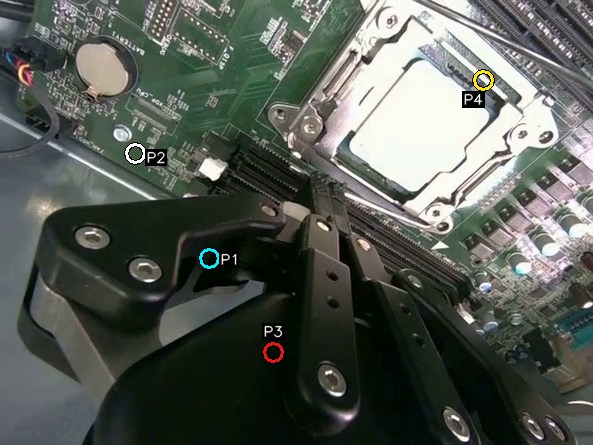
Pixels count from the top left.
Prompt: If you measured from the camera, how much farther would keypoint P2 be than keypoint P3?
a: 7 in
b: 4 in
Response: b

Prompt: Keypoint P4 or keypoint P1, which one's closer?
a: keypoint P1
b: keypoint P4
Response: a

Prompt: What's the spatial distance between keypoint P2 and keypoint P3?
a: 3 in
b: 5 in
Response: b

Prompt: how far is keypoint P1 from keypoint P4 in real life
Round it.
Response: 4 in

